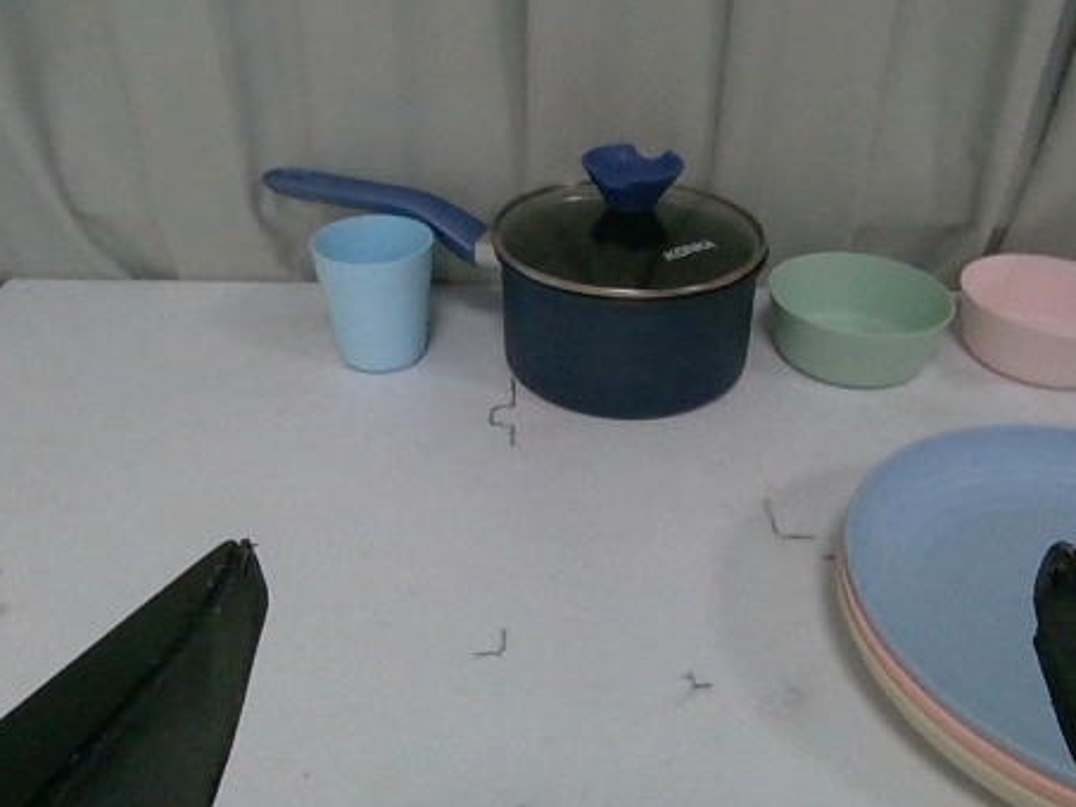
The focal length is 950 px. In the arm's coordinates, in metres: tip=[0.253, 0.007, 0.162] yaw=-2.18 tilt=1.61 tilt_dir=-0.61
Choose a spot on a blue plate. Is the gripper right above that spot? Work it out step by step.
Blue plate: pixel (953, 525)
Where the gripper would land: below the picture
Error right in the picture ≈ 0.205 m
Error up in the picture ≈ 0.304 m
Picture right, in the arm's axes = (cos(yaw), sin(yaw)) = (cos(-2.18), sin(-2.18)) = (-0.572, -0.820)
Picture up, in the arm's axes = (-sin(yaw), cos(yaw)) = (0.820, -0.572)
Move = error right × picture right + error up × picture up = 0.205 × (-0.572, -0.820) + 0.304 × (0.820, -0.572) = (0.132, -0.342) m
New position = tip + move = (0.253, 0.007) + (0.132, -0.342) = (0.385, -0.335) m
Distance to move = √(0.132² + (-0.342)²) = 0.367 m
Lined up (within 0.02 m)? 0.367 ≥ 0.02, so no
